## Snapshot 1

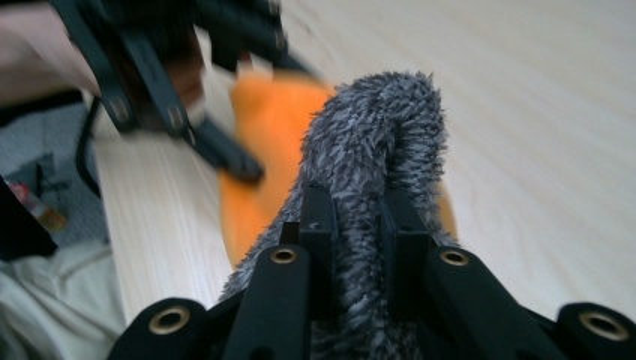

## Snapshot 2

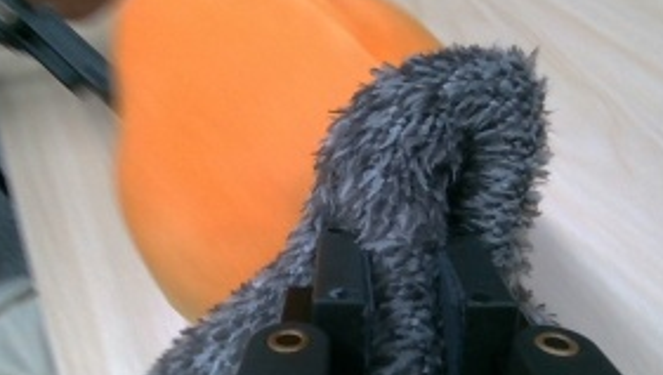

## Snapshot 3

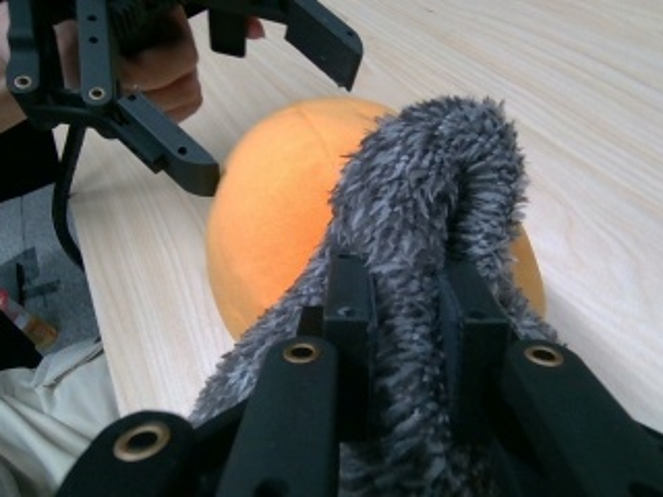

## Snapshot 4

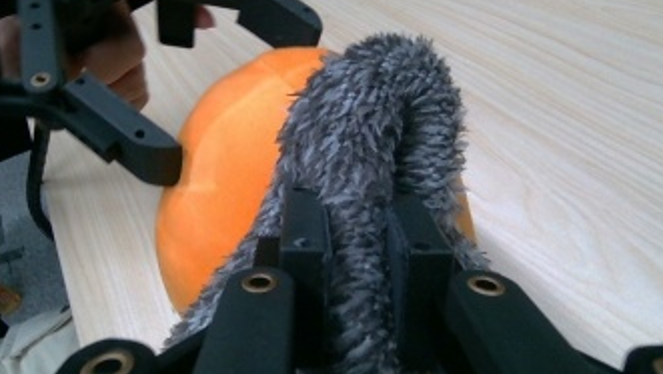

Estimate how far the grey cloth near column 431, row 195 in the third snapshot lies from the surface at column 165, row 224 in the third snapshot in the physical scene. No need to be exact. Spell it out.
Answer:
Twenty-six centimetres.
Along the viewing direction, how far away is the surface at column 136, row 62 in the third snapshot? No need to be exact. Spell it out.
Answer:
Twenty-one centimetres.
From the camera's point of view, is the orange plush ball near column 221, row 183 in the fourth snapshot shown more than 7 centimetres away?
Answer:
Yes.
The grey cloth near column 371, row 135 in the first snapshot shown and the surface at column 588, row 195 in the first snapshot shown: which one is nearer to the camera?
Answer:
The grey cloth near column 371, row 135 in the first snapshot shown.
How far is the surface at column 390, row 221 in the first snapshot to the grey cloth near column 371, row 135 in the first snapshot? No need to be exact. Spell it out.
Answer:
Three centimetres.
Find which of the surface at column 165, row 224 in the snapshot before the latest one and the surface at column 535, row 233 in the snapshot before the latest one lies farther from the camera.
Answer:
The surface at column 165, row 224 in the snapshot before the latest one.
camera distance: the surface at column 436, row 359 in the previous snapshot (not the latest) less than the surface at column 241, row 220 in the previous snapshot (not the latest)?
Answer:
Yes.
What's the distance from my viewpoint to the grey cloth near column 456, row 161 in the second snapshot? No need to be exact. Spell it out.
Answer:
Ten centimetres.
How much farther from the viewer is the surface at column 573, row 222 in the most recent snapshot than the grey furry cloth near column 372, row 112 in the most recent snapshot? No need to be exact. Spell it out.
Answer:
Thirteen centimetres.
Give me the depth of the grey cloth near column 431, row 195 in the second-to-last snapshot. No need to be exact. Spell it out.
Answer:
Ten centimetres.
